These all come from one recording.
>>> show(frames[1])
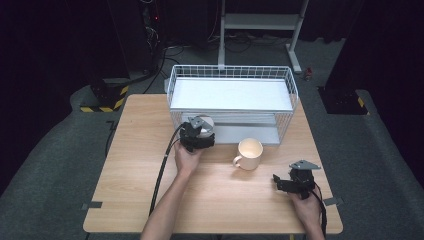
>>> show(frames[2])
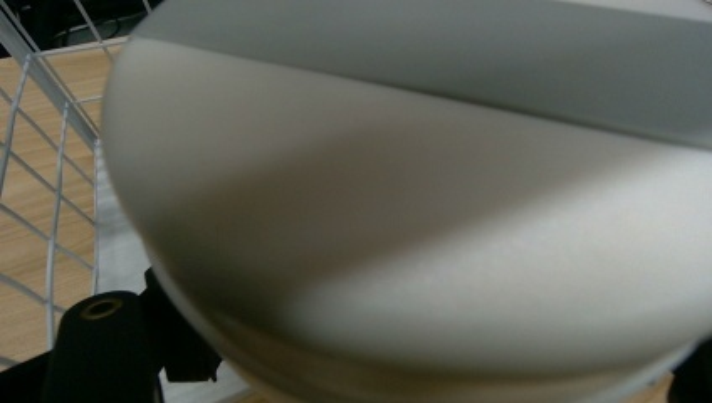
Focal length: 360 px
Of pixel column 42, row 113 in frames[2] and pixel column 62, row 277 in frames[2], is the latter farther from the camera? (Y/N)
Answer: N
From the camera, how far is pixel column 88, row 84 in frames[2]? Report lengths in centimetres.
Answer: 24.3
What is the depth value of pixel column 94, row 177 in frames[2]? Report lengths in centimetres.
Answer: 18.2
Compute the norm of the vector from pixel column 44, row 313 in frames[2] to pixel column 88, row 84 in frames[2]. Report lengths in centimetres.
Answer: 16.1
